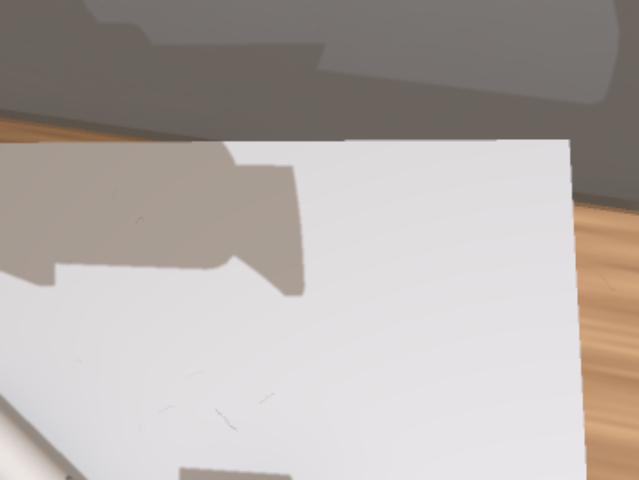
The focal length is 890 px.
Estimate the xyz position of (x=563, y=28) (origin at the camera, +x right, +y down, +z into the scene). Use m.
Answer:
(0.217, -0.189, 0.823)

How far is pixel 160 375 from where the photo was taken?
0.953 feet

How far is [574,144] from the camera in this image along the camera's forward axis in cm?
107.2

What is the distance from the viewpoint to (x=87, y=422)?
0.944 feet

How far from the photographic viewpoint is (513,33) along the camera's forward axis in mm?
846

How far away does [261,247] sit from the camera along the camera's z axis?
0.300 metres

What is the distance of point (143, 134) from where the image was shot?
4.210 feet

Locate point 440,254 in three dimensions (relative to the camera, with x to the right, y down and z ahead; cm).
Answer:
(3.9, 0.5, 29.6)

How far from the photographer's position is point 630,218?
297mm

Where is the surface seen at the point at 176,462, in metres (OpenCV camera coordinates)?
(-0.046, 0.071, 0.283)

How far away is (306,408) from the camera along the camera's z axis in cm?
28.6

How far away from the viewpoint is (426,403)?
0.284 m
